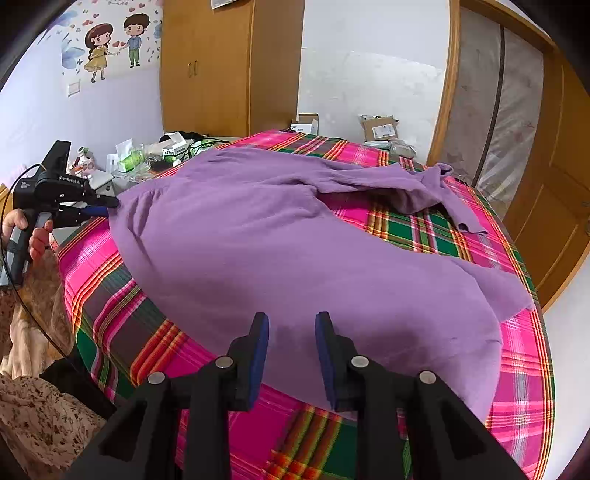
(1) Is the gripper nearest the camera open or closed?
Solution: It is open.
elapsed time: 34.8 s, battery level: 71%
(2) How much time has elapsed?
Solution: 34.8 s
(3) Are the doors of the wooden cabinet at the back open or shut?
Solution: The cabinet doors are shut.
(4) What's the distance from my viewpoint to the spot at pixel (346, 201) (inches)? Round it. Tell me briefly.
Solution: Approximately 13 inches.
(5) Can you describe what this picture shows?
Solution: A purple garment is spread on a table with a bright plaid cover, with black gripper jaws in front and a person at the left holding another black gripper device.
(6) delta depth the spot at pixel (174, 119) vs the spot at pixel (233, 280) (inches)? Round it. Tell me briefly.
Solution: The spot at pixel (174, 119) is 38 inches farther back.
